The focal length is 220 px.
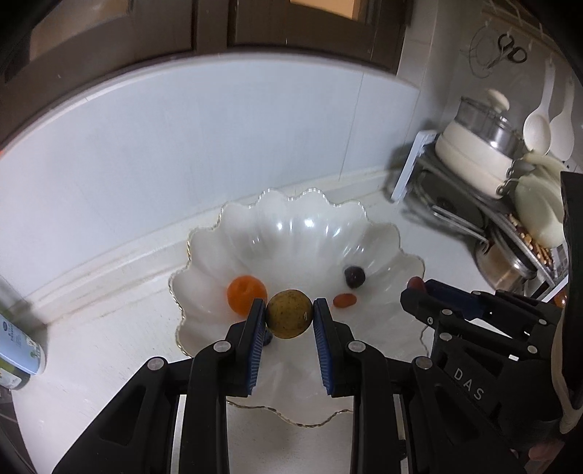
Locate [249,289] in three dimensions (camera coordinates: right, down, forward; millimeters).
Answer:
(-43, 45, 236)

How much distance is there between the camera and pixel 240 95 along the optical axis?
0.19 m

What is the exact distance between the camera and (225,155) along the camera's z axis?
239mm

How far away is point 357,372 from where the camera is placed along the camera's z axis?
2.61 inches

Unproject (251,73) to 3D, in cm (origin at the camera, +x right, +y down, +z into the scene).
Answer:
(-3.9, -18.2, 17.9)

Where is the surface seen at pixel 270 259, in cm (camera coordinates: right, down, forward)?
(-2.5, 1.6, 30.5)

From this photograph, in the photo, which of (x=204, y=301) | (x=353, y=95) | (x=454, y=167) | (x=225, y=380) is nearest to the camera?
(x=225, y=380)

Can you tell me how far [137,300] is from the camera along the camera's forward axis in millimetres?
250

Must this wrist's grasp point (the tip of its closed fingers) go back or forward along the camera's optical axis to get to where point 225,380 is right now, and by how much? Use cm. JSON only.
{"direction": "back", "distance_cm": 6.6}

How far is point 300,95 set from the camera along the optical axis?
0.23m

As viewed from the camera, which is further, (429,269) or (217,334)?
(429,269)

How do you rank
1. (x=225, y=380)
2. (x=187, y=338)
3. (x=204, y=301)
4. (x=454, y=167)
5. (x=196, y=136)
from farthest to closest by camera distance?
(x=454, y=167), (x=204, y=301), (x=196, y=136), (x=187, y=338), (x=225, y=380)

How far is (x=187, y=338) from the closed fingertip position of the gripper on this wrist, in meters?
0.11

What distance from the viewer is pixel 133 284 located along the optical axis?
0.26 meters

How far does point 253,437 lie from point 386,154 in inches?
20.53

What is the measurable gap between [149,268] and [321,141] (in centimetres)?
30.6

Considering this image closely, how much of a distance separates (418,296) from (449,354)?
0.230 feet

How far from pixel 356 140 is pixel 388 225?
0.16m

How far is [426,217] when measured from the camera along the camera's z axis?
42.9 centimetres

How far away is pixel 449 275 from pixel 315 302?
345 mm

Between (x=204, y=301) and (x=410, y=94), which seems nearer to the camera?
(x=204, y=301)

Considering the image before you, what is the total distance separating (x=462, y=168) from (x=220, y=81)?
0.38 metres

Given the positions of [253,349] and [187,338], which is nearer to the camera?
[253,349]

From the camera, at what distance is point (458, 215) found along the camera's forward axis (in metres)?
0.40

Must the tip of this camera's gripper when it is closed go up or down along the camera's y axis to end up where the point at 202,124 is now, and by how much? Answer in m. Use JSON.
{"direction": "up", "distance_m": 0.164}

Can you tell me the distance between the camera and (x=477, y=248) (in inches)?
14.00

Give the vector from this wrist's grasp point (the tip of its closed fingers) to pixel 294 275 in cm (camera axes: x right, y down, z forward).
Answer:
(0.7, 0.2, 16.5)
